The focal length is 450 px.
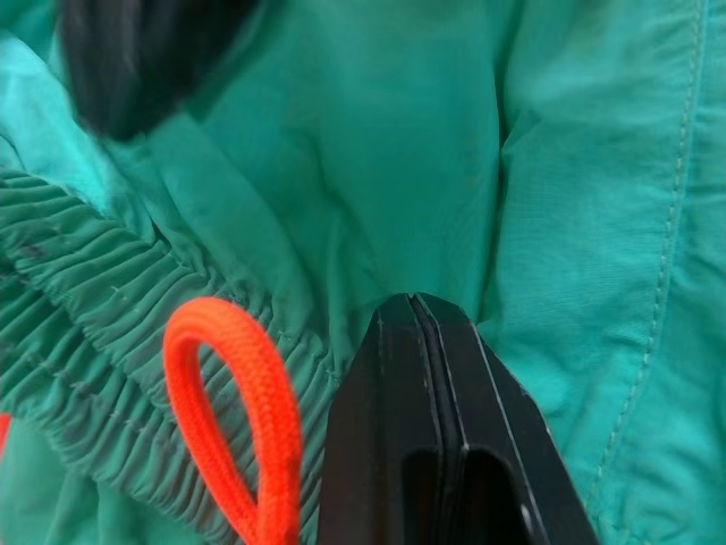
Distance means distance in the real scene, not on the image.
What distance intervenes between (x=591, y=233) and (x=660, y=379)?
3.2 centimetres

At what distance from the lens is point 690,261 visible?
8.3cm

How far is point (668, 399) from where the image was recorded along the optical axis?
3.39 inches

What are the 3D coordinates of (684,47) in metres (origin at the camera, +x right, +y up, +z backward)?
(0.061, 0.043, -0.084)

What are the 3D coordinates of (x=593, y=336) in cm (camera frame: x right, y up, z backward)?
(4.9, -1.4, -9.3)

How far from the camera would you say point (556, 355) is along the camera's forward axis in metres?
0.09

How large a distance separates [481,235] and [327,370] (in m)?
0.05

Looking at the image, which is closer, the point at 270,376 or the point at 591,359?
the point at 270,376

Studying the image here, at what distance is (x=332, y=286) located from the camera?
0.10 m

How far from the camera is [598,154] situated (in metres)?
0.09

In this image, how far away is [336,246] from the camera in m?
0.10

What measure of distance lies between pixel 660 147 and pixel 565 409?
5.4cm

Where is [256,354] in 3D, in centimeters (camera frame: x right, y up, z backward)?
(-1.6, -1.2, -6.6)

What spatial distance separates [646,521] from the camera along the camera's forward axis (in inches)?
3.29

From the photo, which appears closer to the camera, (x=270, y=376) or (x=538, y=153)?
(x=270, y=376)

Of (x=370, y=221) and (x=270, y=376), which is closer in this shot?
(x=270, y=376)

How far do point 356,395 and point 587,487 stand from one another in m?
0.05

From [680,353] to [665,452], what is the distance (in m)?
0.02

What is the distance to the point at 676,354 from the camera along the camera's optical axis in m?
0.09

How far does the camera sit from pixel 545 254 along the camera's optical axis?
91mm
